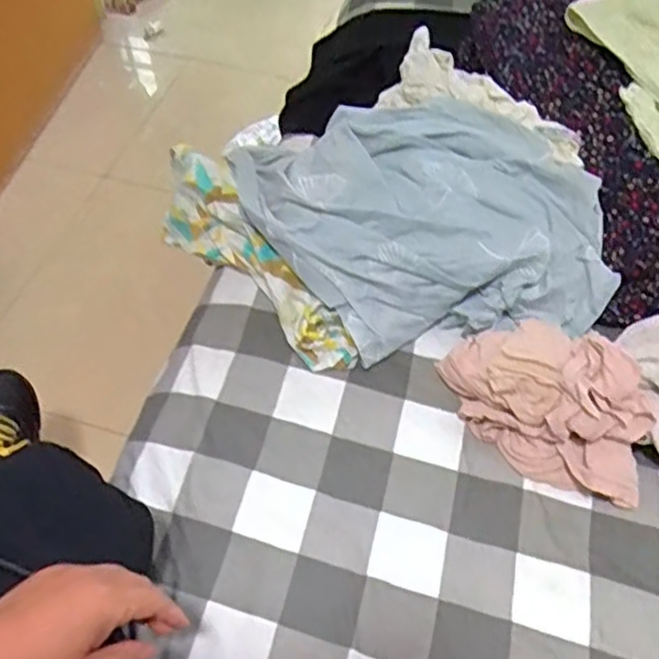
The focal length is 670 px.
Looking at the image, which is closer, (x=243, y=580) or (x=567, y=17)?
(x=243, y=580)

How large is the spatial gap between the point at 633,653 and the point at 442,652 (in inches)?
5.94

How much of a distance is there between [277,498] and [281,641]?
12.0 cm

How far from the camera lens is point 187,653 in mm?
532

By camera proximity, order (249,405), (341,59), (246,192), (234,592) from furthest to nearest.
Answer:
(341,59)
(246,192)
(249,405)
(234,592)

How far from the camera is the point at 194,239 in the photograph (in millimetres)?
843

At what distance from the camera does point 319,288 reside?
68.9 cm

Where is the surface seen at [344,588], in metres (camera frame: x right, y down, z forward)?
(0.013, 0.215, 0.556)

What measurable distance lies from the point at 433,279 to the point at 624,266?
8.05 inches

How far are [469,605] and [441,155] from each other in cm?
43.1

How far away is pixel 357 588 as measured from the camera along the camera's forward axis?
557mm

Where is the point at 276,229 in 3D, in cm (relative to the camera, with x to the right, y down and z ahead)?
(-5.3, -10.2, 68.3)

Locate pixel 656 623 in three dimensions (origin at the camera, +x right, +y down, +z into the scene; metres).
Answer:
(0.266, 0.239, 0.547)

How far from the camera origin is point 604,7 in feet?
2.556

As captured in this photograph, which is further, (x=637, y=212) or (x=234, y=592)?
(x=637, y=212)

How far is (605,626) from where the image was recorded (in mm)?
543

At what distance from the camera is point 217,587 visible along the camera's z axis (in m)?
0.558

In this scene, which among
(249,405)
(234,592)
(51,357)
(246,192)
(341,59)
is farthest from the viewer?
(51,357)

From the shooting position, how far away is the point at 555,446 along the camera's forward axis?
603 mm

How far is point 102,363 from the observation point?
1.357 m

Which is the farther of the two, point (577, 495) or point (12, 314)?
point (12, 314)

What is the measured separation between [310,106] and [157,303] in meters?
0.607

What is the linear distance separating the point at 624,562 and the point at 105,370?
105.8 cm
